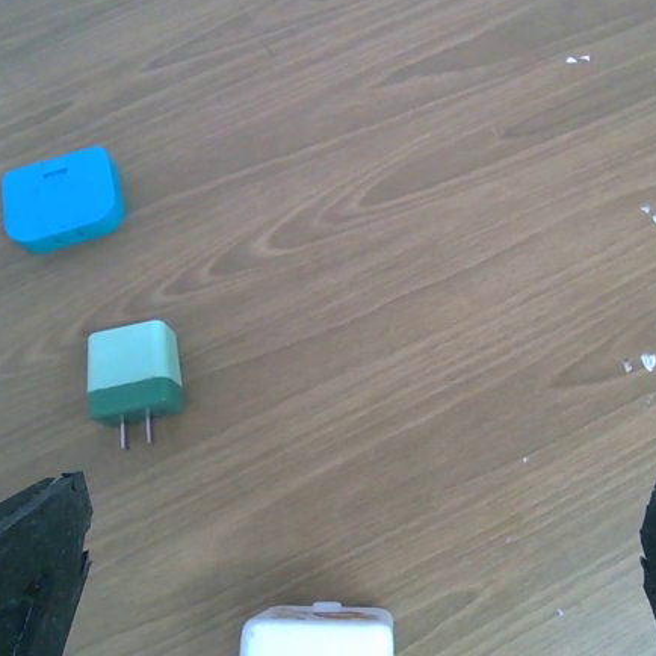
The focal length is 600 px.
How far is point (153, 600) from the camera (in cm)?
27.3
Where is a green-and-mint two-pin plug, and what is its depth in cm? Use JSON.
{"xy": [136, 387], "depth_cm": 28.5}
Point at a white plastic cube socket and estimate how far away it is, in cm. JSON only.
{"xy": [321, 629], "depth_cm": 21.3}
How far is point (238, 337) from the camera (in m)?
0.320
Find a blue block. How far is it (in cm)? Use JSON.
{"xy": [62, 201], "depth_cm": 34.0}
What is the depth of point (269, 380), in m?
0.310
